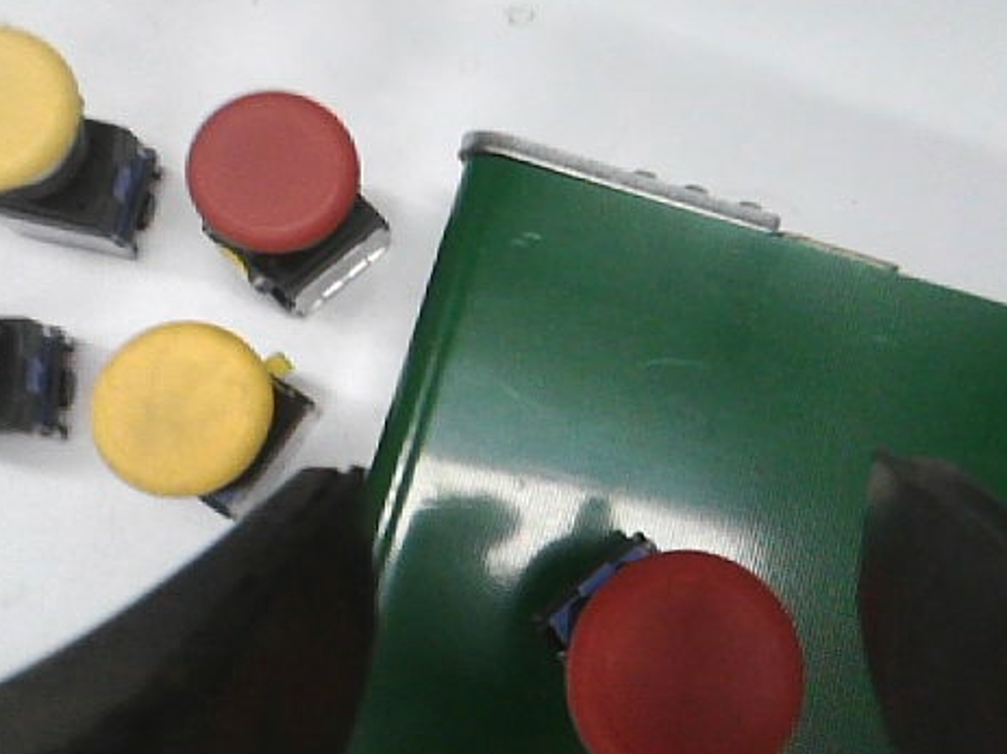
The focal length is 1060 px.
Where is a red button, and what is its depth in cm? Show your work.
Position in the image: (686, 661)
Edge pixels: (568, 676), (801, 676)
Size in the image = 801 - 568 = 233 px
Physical size ≈ 3.7 cm
Depth = focal length * physical size / size in the image = 1060 * 3.7 / 233 = 16.8 cm
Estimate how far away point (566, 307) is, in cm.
25.5
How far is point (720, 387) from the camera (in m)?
0.26
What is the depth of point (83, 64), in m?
0.32
